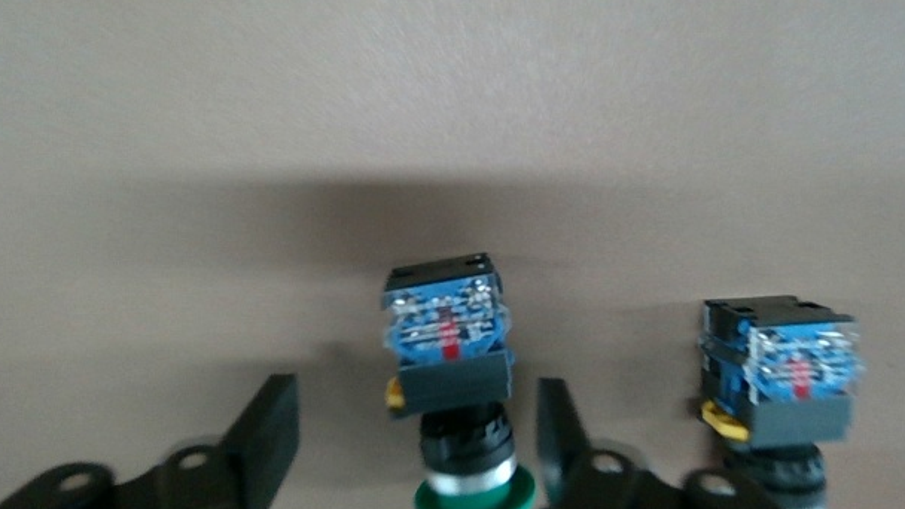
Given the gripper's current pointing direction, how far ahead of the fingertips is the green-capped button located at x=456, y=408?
about 0.010 m

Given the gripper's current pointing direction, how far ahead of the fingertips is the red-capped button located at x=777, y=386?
about 0.007 m

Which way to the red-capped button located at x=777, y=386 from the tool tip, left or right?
right

